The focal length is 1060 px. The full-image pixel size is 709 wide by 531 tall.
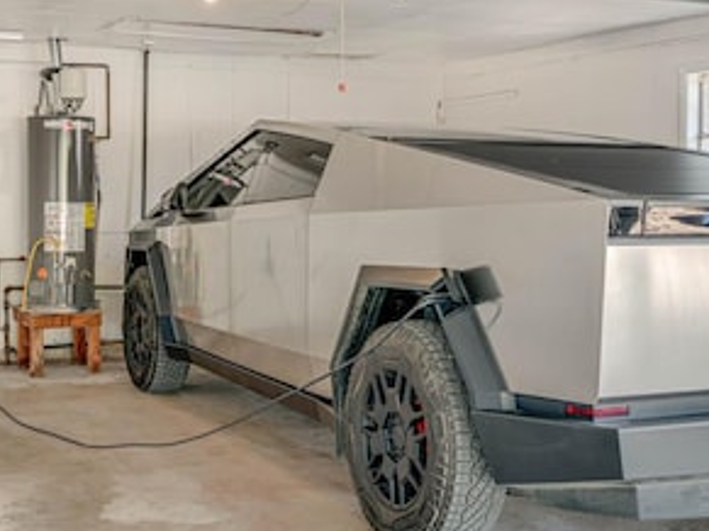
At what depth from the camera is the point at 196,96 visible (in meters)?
8.56

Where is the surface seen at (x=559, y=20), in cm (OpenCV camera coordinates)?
(132, -159, 687)

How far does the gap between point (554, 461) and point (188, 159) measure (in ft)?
19.8

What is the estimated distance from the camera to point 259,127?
534 centimetres

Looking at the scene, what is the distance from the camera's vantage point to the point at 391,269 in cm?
369

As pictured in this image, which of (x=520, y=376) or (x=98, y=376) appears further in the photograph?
(x=98, y=376)

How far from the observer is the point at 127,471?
15.4 feet

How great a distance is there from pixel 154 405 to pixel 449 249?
3.30 meters

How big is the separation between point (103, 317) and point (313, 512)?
14.8 feet

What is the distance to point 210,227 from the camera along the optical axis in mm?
5399

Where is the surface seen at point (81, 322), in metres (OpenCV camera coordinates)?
(-1.90, 0.40, 7.31)

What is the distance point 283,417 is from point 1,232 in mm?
3324

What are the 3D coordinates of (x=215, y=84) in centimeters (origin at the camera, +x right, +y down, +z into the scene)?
(-115, -150, 862)

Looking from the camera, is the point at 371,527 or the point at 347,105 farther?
the point at 347,105

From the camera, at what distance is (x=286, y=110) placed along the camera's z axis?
8.89m

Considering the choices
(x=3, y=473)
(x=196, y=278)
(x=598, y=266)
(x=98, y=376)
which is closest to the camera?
(x=598, y=266)

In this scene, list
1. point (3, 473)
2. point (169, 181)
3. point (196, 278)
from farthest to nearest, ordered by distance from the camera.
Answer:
point (169, 181)
point (196, 278)
point (3, 473)

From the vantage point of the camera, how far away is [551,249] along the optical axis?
298cm

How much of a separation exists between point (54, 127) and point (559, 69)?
3762 mm

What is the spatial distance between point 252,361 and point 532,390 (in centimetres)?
206

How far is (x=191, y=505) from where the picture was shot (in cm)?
419

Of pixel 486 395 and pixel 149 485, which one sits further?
pixel 149 485

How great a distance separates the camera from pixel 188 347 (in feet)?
19.3
